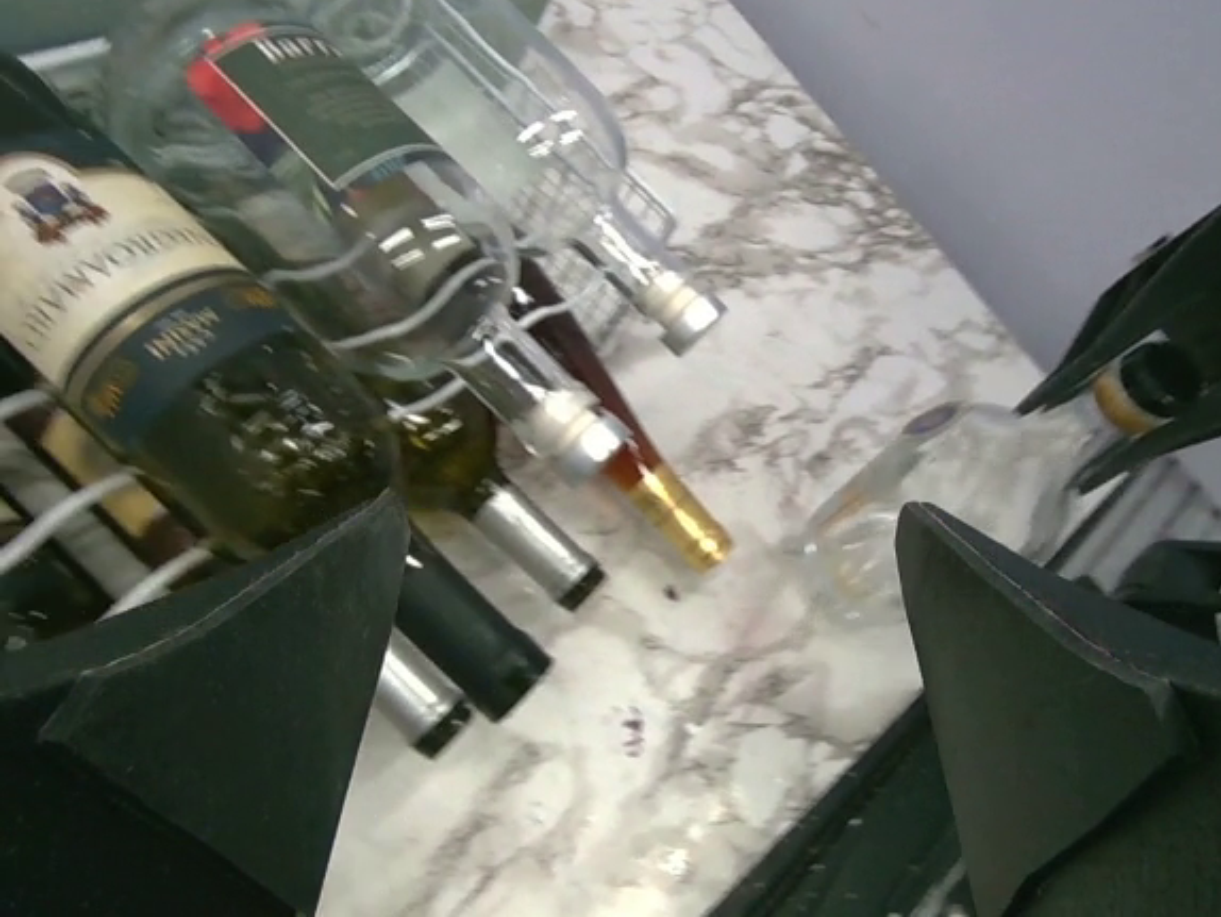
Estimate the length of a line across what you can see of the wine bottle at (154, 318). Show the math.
Actual size ≈ 7.0 cm
Endpoints: (70, 408), (222, 248)
Size in pixels = sqrt((222 - 70)^2 + (408 - 248)^2) = 221 px
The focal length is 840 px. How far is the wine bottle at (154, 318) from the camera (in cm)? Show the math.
Depth = focal length * actual size / size in pixels = 840 * 7.0 / 221 = 26.6 cm
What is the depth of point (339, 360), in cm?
32.4
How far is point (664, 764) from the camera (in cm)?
43.7
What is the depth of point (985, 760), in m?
0.11
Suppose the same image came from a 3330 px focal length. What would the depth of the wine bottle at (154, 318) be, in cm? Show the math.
Depth = focal length * actual size / size in pixels = 3330 * 7.0 / 221 = 105.5 cm
